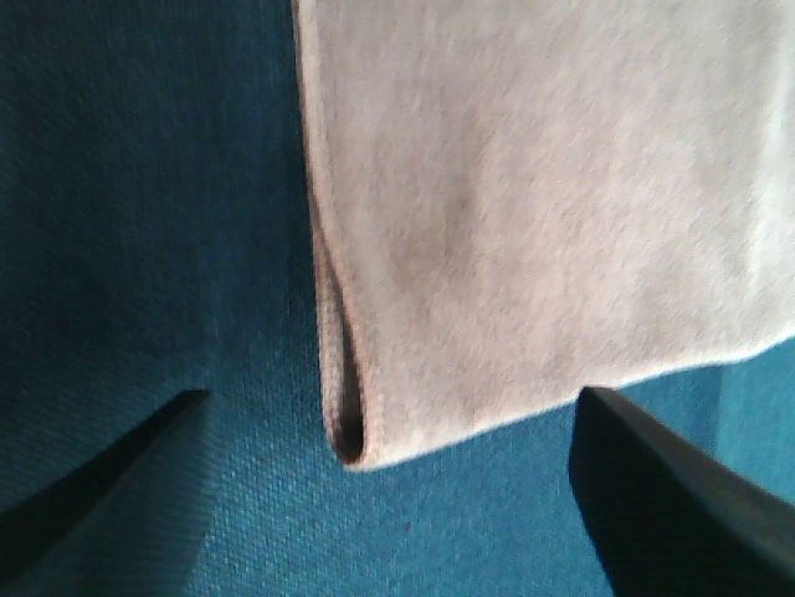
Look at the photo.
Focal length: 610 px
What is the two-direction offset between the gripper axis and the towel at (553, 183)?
right by 4.7 centimeters, then up by 3.3 centimeters

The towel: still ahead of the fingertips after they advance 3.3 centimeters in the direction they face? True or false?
true

